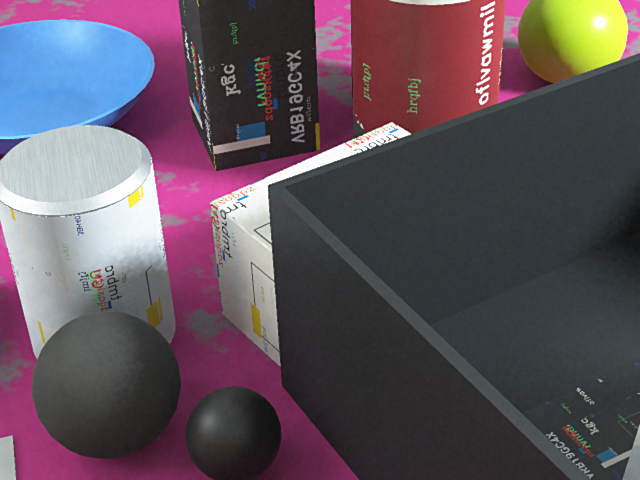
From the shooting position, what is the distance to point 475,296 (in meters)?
0.58

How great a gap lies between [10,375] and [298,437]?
0.15 metres

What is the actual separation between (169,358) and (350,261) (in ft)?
0.37

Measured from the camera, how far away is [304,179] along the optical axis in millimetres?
478

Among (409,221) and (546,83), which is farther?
(546,83)

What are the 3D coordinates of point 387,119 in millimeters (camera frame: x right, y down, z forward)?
(39, -70, 642)

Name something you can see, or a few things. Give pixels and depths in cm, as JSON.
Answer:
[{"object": "can", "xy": [84, 229], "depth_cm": 49.3}]

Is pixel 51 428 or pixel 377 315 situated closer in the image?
pixel 377 315

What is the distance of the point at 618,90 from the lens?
55.8 centimetres

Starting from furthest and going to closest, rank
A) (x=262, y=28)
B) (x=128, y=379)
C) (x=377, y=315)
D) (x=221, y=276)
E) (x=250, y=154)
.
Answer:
(x=250, y=154) → (x=262, y=28) → (x=221, y=276) → (x=128, y=379) → (x=377, y=315)

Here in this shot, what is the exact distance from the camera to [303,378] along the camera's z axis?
51.7 cm

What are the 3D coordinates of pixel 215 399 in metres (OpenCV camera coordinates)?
(-0.046, 0.070, 0.482)

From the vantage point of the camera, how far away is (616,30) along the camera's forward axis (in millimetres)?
738

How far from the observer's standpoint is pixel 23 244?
503mm

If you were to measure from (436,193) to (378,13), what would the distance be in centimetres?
13.2

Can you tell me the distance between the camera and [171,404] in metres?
0.49

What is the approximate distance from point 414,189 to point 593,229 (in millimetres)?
141

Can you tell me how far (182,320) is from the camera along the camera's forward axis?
0.59 m
